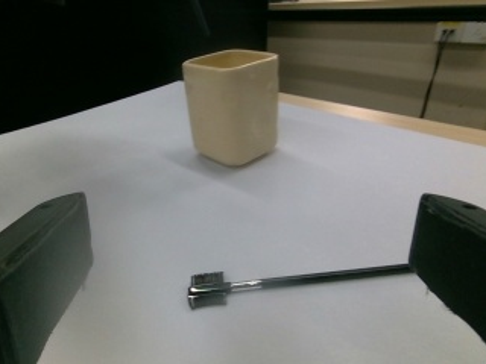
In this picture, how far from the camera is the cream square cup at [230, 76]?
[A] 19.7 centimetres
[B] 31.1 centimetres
[B]

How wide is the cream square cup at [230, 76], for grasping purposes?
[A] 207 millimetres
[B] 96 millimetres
[B]

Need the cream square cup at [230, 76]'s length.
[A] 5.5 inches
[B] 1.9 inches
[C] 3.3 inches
[A]

